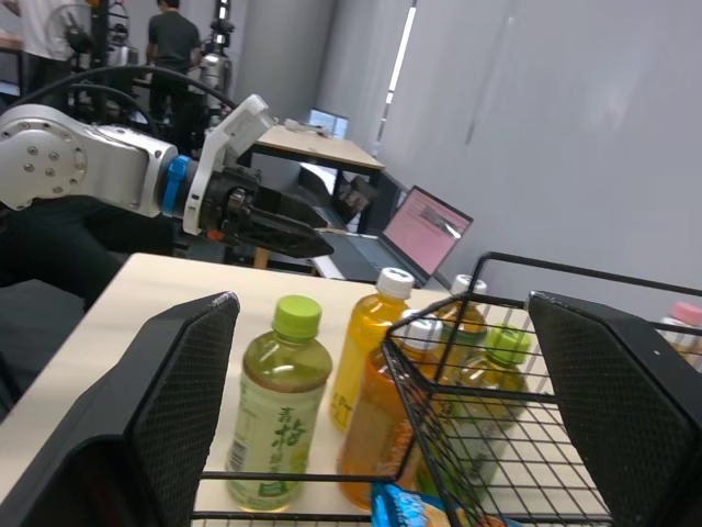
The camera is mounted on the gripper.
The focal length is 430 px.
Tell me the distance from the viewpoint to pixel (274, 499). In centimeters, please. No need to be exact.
31 centimeters
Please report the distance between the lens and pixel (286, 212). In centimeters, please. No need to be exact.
39 centimeters
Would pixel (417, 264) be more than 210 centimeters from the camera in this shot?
no
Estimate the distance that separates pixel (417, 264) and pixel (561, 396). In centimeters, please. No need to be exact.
108 centimeters
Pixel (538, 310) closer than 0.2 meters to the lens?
yes
